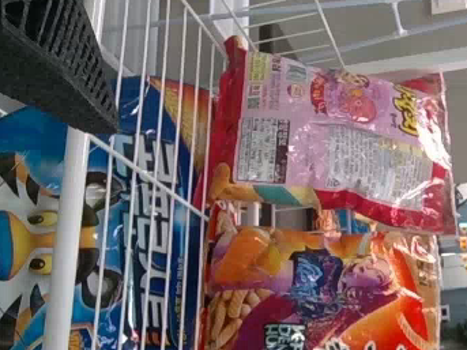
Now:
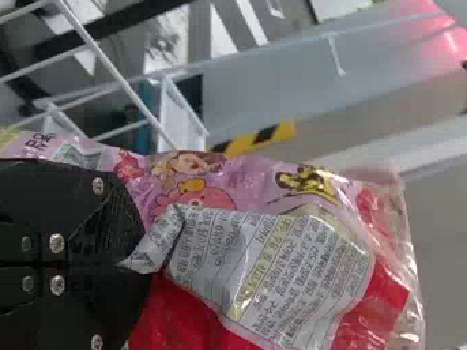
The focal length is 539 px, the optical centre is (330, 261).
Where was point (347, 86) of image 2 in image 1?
out of view
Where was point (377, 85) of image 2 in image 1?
out of view
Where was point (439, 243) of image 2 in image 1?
[459, 90]
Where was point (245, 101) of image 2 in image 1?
out of view
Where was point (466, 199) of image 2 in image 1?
out of view
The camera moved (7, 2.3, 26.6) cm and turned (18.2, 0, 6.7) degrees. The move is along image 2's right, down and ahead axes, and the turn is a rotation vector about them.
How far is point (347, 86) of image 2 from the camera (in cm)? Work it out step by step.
In image 1: out of view, so can't triangulate
Depth: about 190.3 cm
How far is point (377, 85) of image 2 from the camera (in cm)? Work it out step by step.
In image 1: out of view, so can't triangulate
Depth: about 187.4 cm
